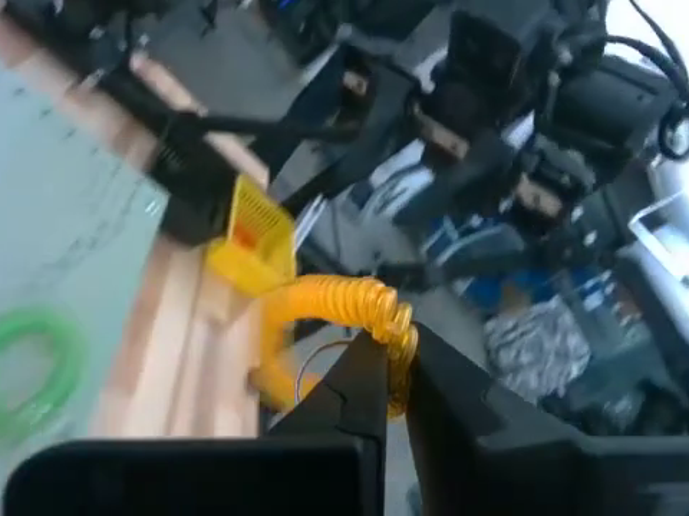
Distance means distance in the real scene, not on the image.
The estimated distance from the spot at (138,113) to the spot at (177,357) is 34 cm.
The spot at (228,307) lies at a distance from the spot at (203,376) of about 11 cm.
The real-world distance between the spot at (226,231) and the spot at (92,436) is approximately 27 cm.
Depth-wise, of the spot at (177,357) and the spot at (259,273), the nearer is the spot at (177,357).
